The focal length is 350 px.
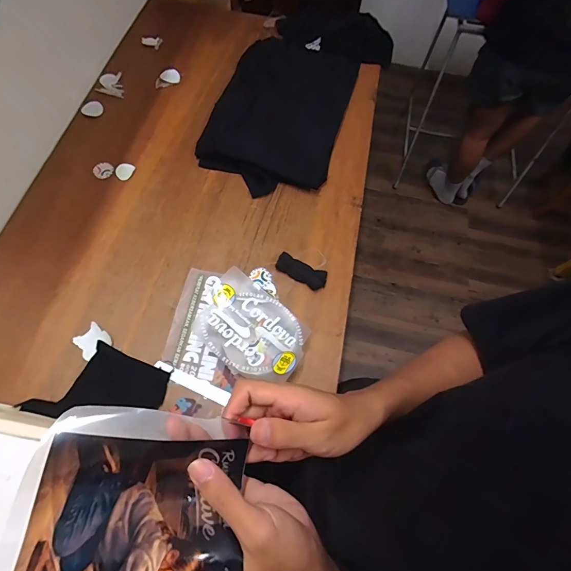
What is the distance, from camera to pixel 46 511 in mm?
197

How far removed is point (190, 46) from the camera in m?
1.198

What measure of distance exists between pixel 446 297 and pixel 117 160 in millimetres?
1584

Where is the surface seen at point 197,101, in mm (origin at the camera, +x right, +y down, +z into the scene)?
(-281, -586, 1110)

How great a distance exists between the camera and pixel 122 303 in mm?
813

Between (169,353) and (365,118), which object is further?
(365,118)

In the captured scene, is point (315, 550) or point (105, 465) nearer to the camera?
point (105, 465)

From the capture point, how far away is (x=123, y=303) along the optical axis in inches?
32.00

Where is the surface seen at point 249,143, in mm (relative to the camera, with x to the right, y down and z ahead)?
(-100, -397, 974)

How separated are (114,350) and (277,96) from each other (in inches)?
34.19

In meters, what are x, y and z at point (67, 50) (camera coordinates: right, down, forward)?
(-0.643, -0.693, 1.023)

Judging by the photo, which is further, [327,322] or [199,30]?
[199,30]

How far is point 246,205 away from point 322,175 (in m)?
0.242

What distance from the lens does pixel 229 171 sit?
3.255ft

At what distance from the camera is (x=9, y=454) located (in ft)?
1.739

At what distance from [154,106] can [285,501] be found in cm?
117.4

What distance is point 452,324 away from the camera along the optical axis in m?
1.731

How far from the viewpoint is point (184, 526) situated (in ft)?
0.732

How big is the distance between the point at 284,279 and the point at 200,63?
33.41 inches

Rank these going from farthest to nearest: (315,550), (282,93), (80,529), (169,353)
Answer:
(282,93), (169,353), (315,550), (80,529)

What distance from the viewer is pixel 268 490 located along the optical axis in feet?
0.918

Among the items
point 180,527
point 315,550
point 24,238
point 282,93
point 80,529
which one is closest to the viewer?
point 80,529

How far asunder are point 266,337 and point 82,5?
1.165m
